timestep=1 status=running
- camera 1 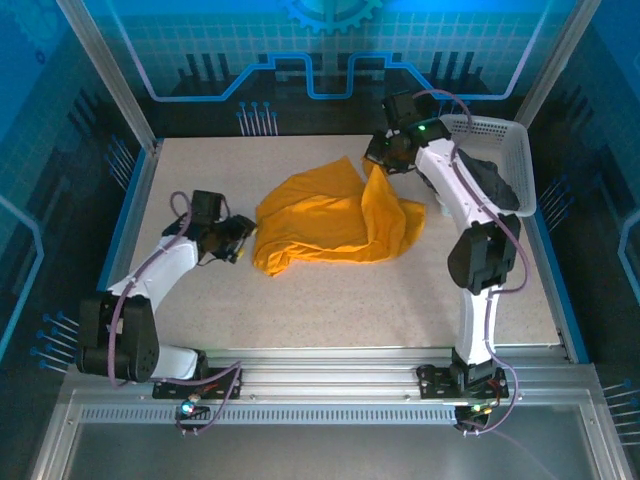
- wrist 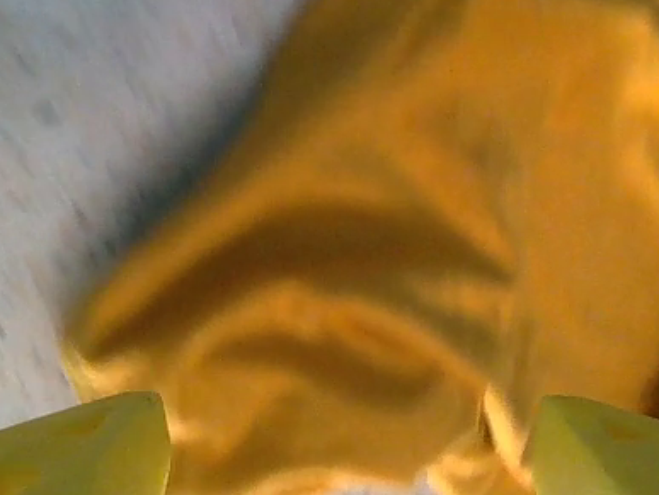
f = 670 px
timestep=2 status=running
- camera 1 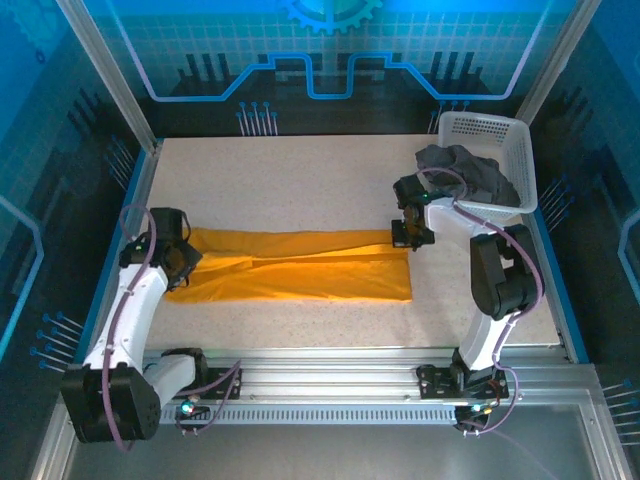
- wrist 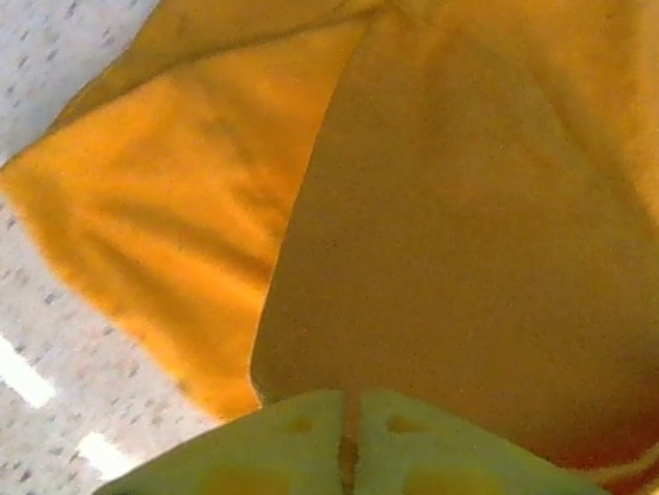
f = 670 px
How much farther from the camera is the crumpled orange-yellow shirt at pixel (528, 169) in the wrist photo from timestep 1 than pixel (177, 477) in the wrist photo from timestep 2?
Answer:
0.167 m
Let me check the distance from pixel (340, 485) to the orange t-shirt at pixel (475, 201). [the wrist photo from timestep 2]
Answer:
approximately 0.146 m
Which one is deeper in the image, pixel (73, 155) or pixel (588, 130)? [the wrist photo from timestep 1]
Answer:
pixel (588, 130)
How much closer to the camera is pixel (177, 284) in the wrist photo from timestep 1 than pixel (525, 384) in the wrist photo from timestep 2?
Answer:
0.031 m
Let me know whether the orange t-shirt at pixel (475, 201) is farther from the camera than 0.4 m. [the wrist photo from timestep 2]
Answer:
no
